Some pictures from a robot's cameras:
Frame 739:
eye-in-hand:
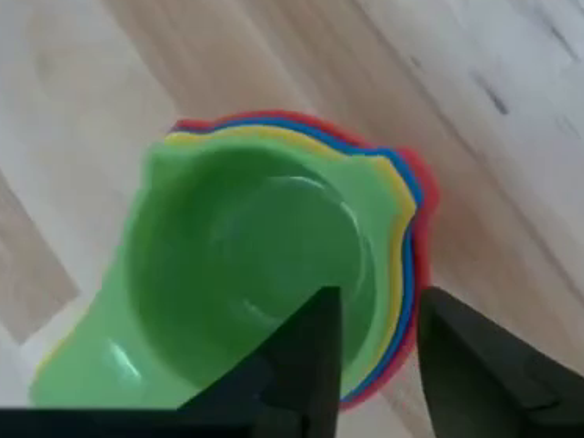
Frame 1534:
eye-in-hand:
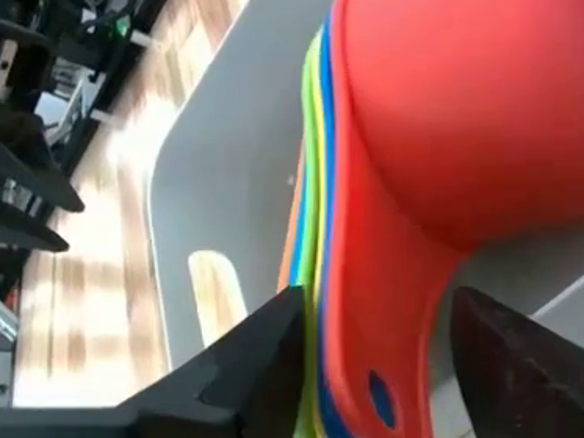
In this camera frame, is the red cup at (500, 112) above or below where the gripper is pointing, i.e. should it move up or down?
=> up
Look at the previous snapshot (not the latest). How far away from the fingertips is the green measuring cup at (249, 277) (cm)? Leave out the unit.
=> 6
